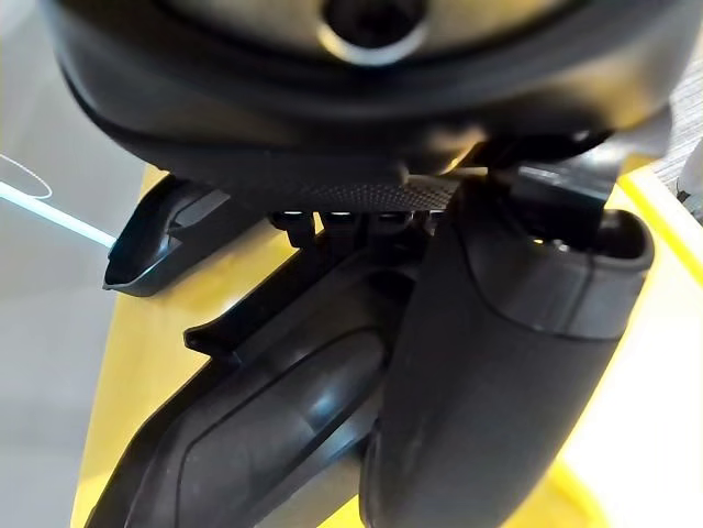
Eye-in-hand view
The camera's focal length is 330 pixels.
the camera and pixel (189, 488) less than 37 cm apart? Yes.
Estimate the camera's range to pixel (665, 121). ~5.3 cm.
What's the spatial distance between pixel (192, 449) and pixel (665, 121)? ~21.4 cm.
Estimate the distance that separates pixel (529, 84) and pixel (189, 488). ~21.0 cm.
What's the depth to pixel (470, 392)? ~6.2 cm.
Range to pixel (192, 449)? ~17.2 cm.
